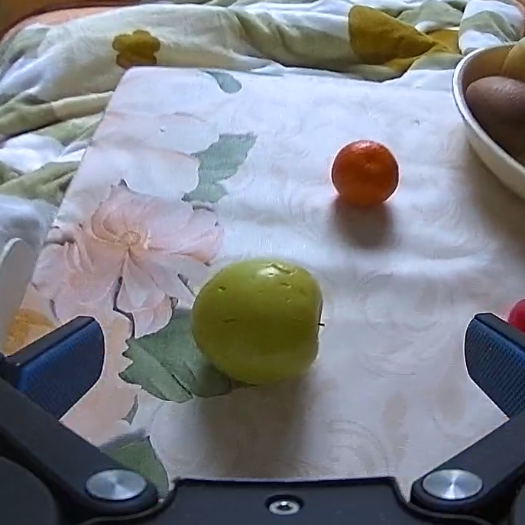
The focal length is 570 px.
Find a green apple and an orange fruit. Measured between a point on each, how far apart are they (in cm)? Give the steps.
Green apple: at (255, 314), depth: about 21.1 cm
Orange fruit: at (366, 170), depth: about 30.4 cm
Difference across the image: about 7.9 cm
Depth difference = 30.4 - 21.1 = 9.3 cm
Total distance = sqrt(difference across the image^2 + depth difference^2) = sqrt(7.9^2 + 9.3^2) = 12.2 cm
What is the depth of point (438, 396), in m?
0.236
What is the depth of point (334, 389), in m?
0.238
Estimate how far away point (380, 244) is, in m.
0.300
